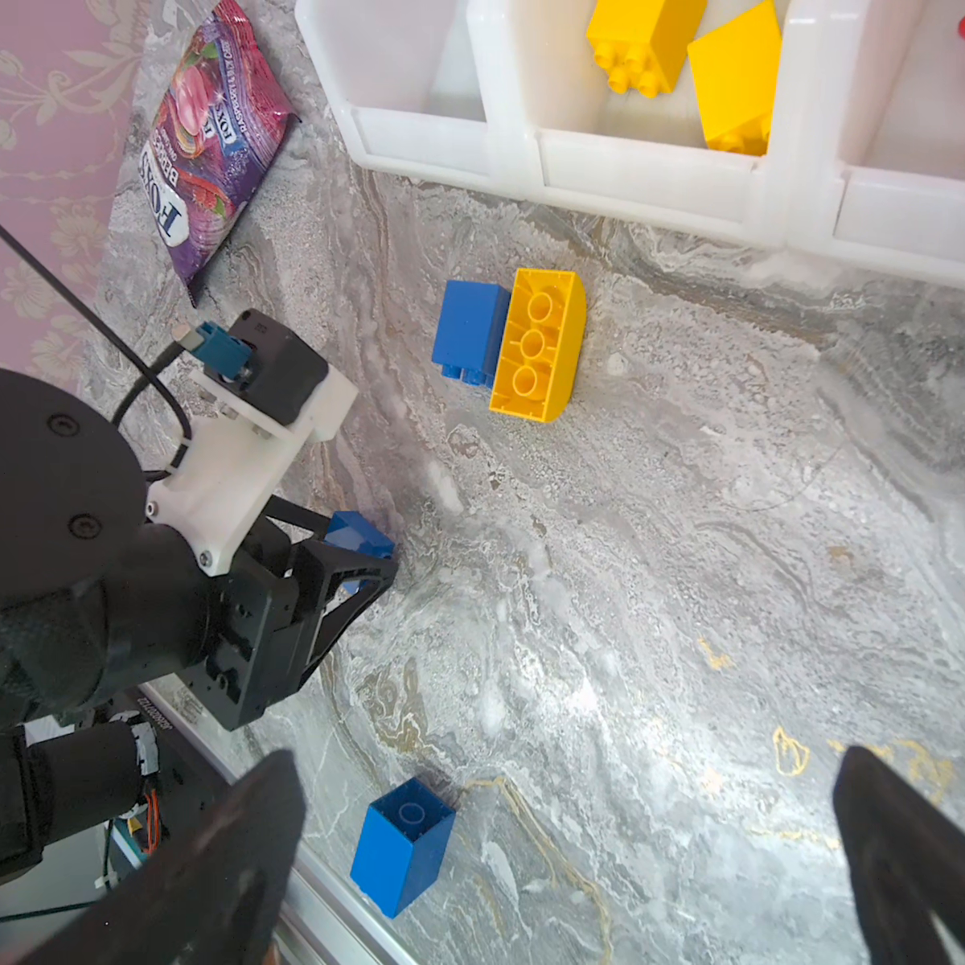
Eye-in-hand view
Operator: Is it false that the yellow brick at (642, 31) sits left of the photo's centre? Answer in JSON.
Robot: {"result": "yes"}
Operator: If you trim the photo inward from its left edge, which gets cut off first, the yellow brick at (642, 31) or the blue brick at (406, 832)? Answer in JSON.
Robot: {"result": "the blue brick"}
